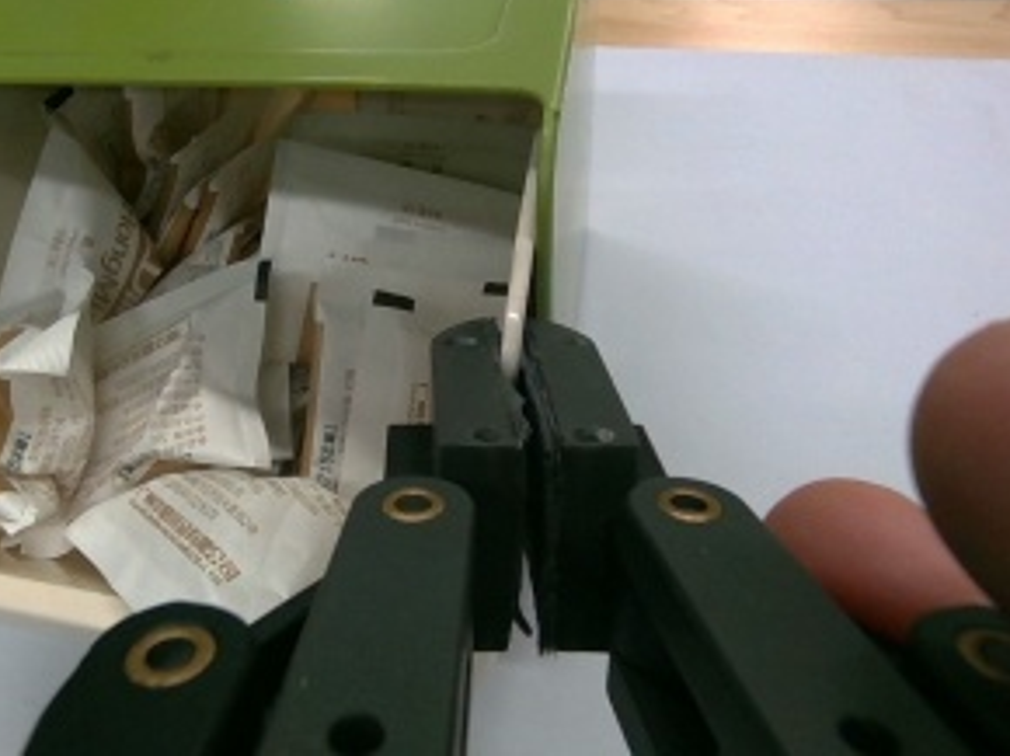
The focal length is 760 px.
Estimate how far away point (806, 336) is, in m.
0.231
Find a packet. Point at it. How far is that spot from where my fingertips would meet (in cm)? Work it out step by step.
Where the fingertips would meet: pixel (504, 381), depth ~ 11.2 cm
Packet: pixel (78, 228), depth ~ 17.1 cm
Ahead = object depth - fingertip depth = 17.1 - 11.2 = 5.9 cm
Right of the fingertips ~ -9.2 cm
Down from the fingertips ~ -3.1 cm
Straight-line distance = sqrt(ahead**2 + right**2 + down**2) = sqrt(5.9**2 + (-9.2)**2 + (-3.1)**2) = 11.4 cm
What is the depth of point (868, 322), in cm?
23.2
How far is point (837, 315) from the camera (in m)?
0.235
